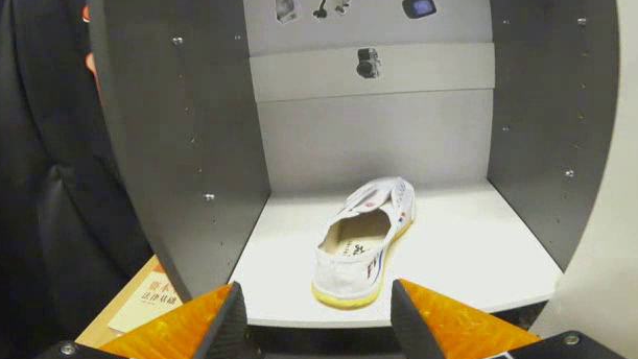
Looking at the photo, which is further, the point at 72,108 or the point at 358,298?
the point at 72,108

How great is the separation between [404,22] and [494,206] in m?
0.312

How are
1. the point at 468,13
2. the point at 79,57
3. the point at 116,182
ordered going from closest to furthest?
the point at 468,13
the point at 79,57
the point at 116,182

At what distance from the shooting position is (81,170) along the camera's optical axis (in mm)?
846

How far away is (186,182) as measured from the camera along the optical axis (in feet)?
0.982

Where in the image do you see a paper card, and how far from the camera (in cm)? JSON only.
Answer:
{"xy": [148, 300], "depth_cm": 57.4}

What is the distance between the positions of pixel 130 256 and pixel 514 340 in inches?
44.09

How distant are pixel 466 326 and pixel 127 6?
0.302 metres

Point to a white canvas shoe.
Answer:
(365, 242)

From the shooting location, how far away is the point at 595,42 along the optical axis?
185mm

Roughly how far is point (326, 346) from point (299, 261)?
0.664 feet

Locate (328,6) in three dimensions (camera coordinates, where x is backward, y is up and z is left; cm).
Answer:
(-39.8, 26.0, -1.3)

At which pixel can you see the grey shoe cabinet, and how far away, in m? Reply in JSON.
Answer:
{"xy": [174, 102], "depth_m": 0.278}

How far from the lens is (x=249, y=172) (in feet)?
1.489

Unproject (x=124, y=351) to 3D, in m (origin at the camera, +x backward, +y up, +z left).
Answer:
(-0.090, -0.070, 0.066)

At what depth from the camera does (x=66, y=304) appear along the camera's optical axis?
0.846 m

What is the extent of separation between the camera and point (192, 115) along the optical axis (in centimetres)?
30.6

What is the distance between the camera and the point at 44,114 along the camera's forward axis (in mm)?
764

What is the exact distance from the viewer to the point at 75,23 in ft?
2.211

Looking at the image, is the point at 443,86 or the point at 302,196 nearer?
the point at 443,86
